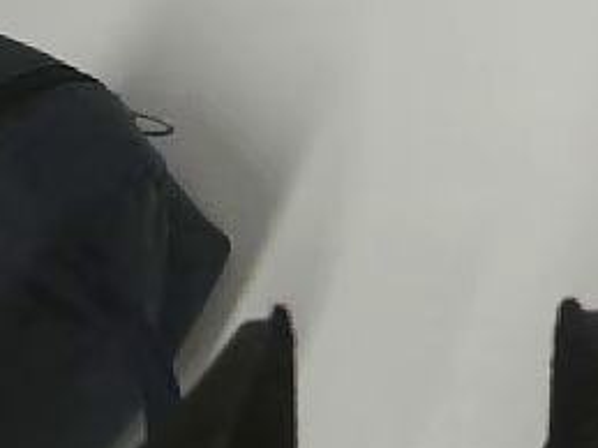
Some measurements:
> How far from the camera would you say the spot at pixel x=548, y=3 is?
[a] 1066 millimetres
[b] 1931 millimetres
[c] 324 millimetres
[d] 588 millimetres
d
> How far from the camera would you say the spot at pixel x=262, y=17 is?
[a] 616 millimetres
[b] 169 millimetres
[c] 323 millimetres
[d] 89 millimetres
a
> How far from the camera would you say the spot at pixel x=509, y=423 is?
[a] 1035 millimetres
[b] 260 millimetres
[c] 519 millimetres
c
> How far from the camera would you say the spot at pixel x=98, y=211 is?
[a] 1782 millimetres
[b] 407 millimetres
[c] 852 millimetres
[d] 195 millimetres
b
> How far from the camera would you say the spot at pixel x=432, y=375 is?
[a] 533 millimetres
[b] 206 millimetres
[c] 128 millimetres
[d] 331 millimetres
a
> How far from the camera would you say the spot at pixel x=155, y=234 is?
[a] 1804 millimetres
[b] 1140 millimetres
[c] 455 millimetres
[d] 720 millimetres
c
